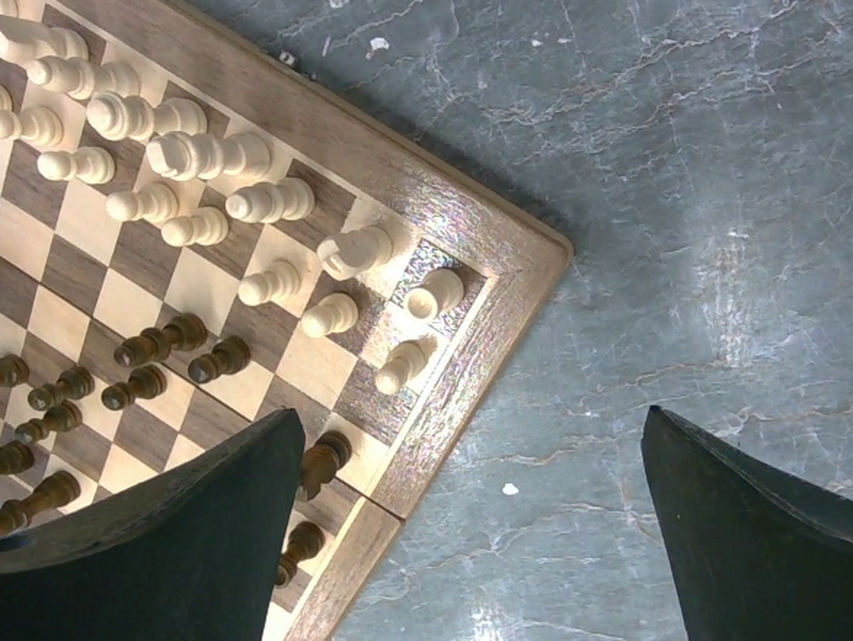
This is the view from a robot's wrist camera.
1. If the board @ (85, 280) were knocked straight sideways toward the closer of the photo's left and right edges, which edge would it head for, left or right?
Left
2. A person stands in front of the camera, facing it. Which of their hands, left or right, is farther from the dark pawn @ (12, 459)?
Left
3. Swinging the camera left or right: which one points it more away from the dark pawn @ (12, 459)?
Right
